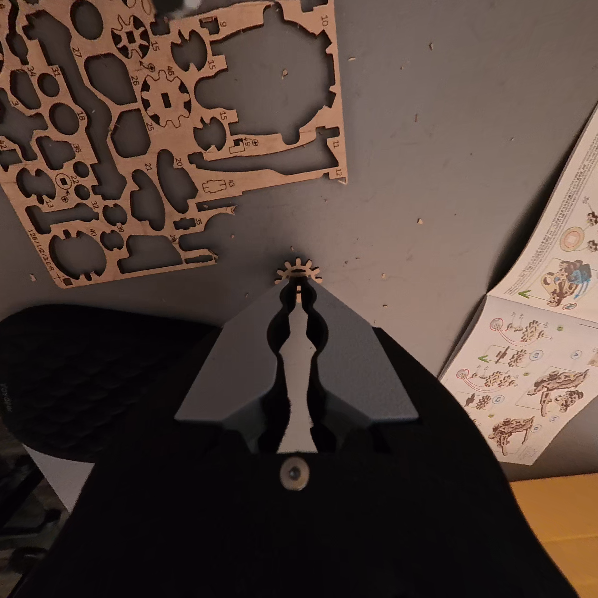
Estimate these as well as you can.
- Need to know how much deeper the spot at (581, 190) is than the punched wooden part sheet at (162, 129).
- 2.2 centimetres
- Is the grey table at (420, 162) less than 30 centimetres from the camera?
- Yes
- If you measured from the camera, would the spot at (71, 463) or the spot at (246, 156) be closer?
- The spot at (246, 156)
